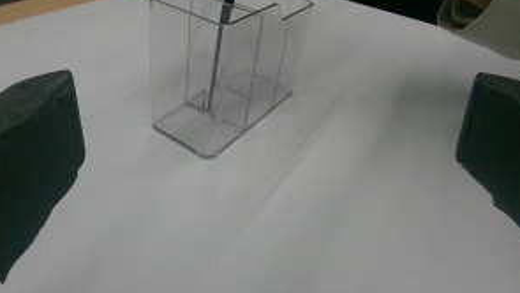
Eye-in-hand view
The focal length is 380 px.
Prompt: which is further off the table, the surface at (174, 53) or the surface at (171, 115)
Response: It's the surface at (174, 53).

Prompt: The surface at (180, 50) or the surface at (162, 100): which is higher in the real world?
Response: The surface at (180, 50) is higher.

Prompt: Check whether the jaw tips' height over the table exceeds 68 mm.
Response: yes

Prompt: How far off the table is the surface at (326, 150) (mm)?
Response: Its height is 0 mm.

